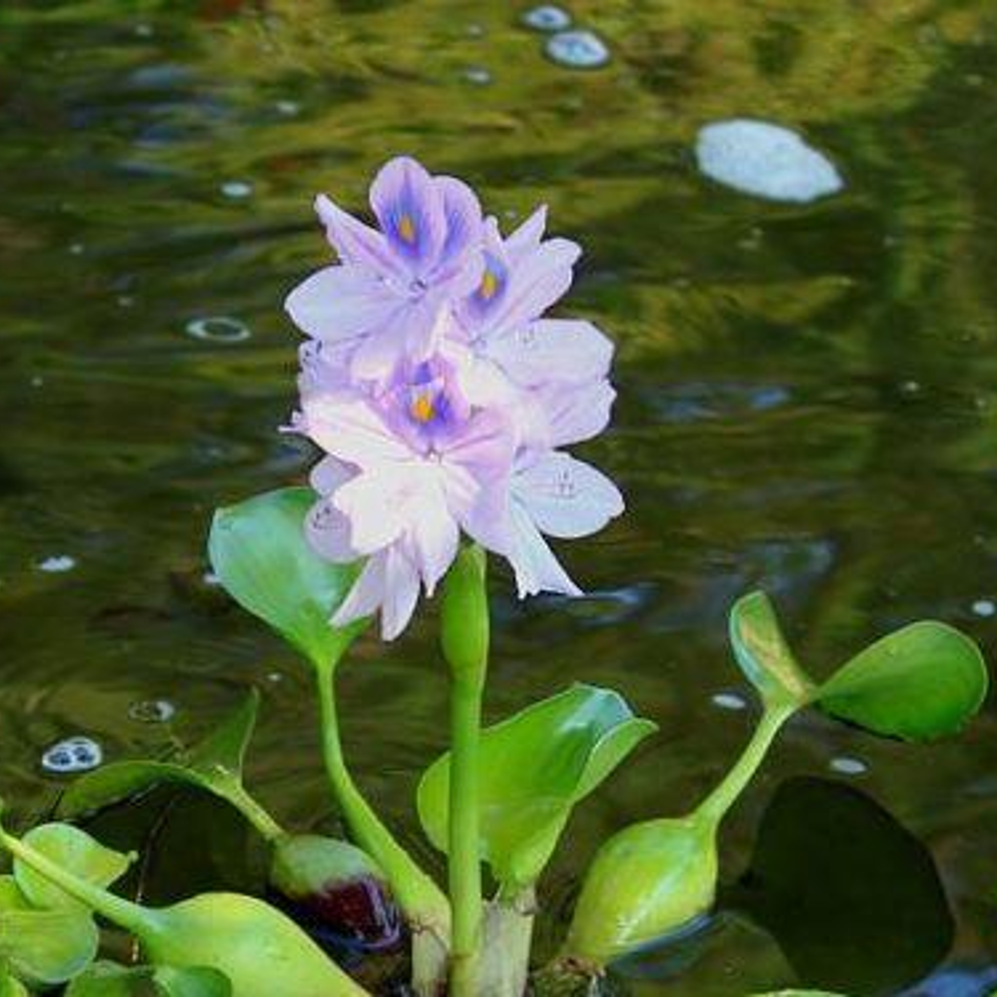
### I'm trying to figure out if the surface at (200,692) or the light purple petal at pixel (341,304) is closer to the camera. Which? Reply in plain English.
Between the surface at (200,692) and the light purple petal at pixel (341,304), the one closer to the camera is the light purple petal at pixel (341,304).

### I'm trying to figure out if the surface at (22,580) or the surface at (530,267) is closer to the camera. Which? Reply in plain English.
Between the surface at (22,580) and the surface at (530,267), the one closer to the camera is the surface at (530,267).

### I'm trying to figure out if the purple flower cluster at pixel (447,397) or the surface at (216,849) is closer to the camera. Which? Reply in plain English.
Between the purple flower cluster at pixel (447,397) and the surface at (216,849), the one closer to the camera is the purple flower cluster at pixel (447,397).

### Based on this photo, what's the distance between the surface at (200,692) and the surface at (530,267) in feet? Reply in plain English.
In the real scene, the surface at (200,692) and the surface at (530,267) are separated by 1.4 feet, point to point.

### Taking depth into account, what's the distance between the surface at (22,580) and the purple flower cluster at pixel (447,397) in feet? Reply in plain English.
The estimated distance from the purple flower cluster at pixel (447,397) to the surface at (22,580) is 1.6 feet.

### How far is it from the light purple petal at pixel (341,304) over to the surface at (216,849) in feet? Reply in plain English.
Between the light purple petal at pixel (341,304) and the surface at (216,849), the distance is 1.0 feet.

